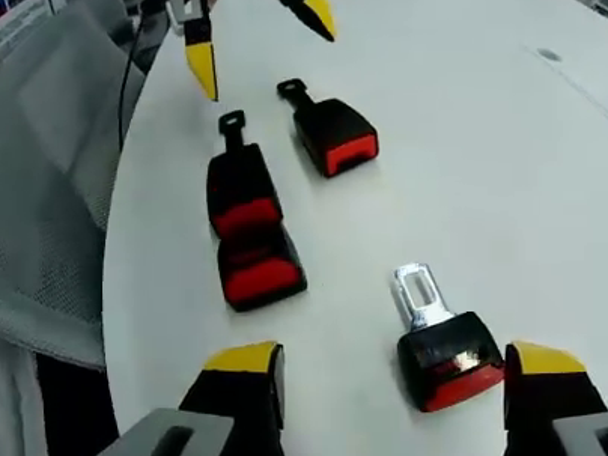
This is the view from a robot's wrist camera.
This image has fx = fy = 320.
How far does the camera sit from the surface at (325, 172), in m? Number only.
0.252
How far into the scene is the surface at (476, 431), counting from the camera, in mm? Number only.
135
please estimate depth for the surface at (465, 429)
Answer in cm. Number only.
13.8
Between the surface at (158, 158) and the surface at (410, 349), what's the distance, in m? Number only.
0.306
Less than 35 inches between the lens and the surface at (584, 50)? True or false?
True
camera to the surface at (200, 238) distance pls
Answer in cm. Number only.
24.7
